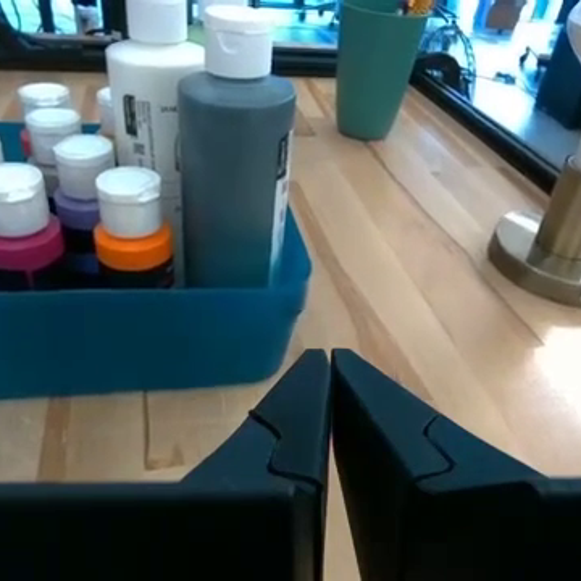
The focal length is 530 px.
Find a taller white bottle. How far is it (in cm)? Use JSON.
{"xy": [154, 58], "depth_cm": 23.4}
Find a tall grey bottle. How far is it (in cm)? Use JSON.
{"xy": [236, 102], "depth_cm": 20.3}
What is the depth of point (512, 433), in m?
0.259
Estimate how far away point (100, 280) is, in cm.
23.9
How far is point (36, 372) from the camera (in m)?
0.235
